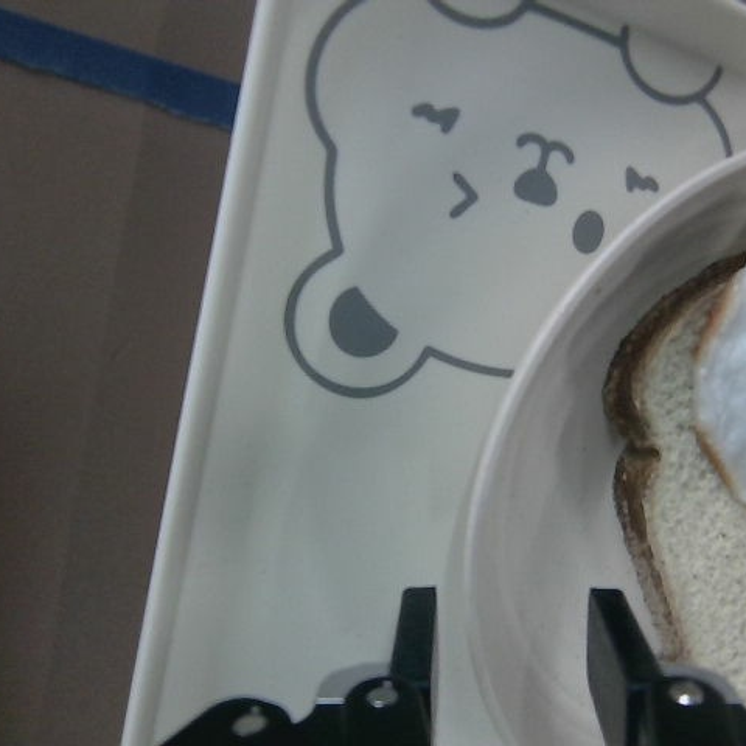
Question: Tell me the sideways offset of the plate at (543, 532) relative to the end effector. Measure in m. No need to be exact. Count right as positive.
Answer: +0.01

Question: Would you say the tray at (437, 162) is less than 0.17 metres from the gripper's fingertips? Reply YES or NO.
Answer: YES

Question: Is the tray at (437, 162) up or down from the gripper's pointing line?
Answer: up

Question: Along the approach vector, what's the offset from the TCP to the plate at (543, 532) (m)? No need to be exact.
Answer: 0.03

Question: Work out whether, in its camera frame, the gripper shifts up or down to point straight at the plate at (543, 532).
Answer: up

